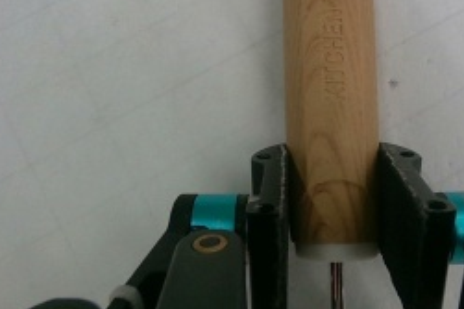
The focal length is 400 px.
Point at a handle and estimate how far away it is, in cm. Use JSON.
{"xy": [329, 12], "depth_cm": 8.6}
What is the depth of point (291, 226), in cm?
8.6
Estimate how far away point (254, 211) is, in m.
0.067
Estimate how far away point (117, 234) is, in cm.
10.9
